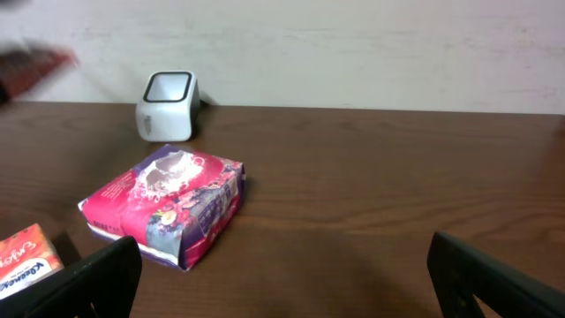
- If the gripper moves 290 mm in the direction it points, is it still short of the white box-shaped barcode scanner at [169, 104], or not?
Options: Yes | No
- Yes
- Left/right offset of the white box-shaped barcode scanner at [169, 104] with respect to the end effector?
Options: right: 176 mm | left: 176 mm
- left: 176 mm
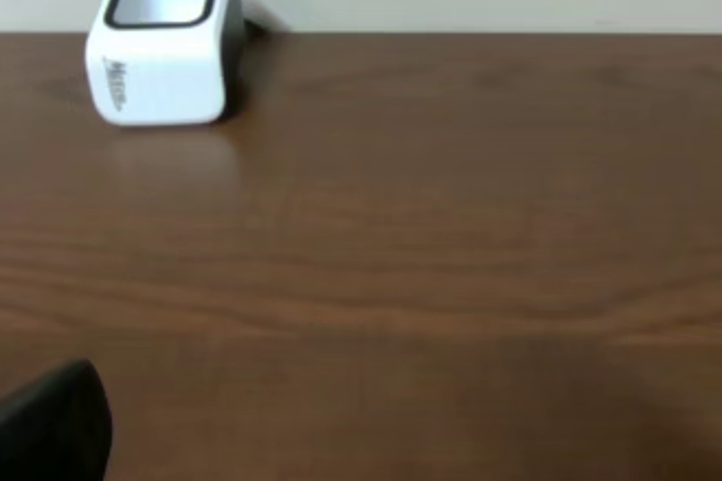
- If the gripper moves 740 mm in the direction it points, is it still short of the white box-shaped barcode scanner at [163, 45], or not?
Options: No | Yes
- No
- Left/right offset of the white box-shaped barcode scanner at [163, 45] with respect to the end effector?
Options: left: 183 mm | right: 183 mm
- left: 183 mm
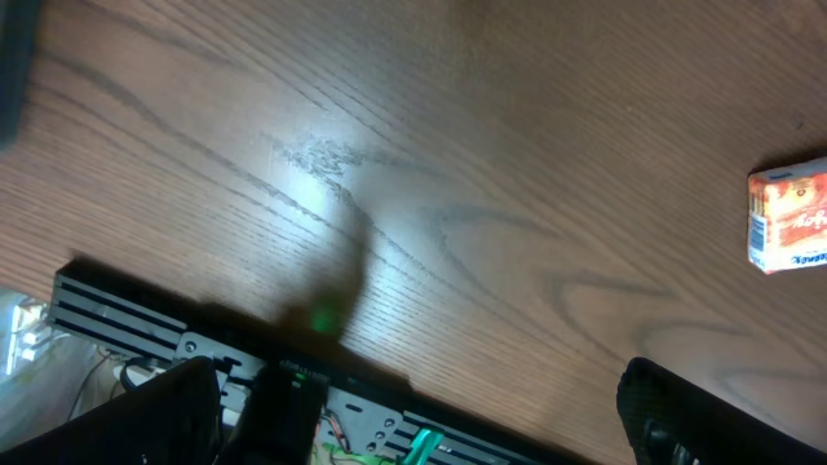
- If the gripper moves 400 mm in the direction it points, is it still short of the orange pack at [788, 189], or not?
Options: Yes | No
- No
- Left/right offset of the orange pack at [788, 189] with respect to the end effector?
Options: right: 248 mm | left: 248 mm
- right: 248 mm
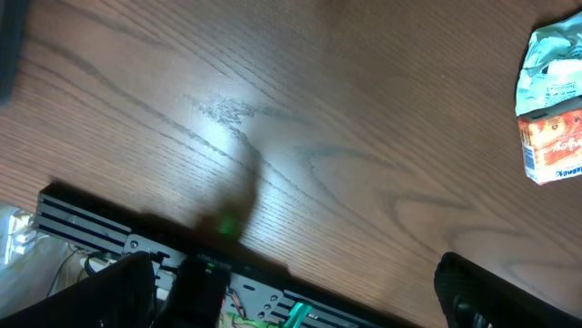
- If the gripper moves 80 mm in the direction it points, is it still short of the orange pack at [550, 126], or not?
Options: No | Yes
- Yes
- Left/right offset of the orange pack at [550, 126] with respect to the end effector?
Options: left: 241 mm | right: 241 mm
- right: 241 mm
